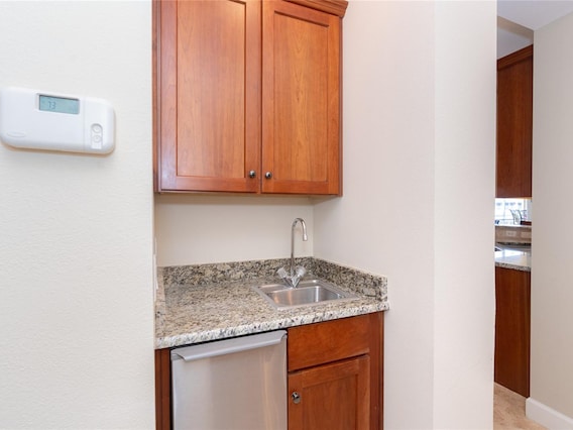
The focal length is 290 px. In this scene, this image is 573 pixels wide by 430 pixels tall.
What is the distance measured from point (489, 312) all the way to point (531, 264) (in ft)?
3.29

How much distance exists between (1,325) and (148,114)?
614 millimetres

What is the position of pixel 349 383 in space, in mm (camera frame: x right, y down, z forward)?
(269, 715, 1238)

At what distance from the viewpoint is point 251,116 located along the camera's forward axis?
138 cm

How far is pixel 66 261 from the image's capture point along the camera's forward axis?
2.40 feet

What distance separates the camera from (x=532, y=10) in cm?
167

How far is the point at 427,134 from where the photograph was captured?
108cm

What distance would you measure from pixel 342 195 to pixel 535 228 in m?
1.33

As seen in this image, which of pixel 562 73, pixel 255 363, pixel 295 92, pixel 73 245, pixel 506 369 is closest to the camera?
pixel 73 245

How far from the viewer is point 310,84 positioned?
1484 mm

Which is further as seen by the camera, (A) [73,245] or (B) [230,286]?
(B) [230,286]

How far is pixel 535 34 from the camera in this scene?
186 centimetres

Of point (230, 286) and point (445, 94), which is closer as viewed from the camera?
point (445, 94)

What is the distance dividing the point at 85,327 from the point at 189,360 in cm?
35

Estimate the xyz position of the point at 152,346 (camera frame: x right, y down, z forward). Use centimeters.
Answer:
(-37, 37, 82)

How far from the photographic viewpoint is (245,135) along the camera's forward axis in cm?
137

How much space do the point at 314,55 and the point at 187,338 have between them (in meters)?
1.41

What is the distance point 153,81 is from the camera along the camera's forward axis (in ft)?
3.88

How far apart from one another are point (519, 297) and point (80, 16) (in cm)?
273

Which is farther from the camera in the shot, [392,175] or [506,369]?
[506,369]

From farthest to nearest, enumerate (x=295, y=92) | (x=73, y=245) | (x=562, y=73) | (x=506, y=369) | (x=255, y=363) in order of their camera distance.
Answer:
(x=506, y=369)
(x=562, y=73)
(x=295, y=92)
(x=255, y=363)
(x=73, y=245)

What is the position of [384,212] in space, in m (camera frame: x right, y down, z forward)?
(0.43, -0.01, 1.27)

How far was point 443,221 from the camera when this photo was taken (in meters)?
1.08
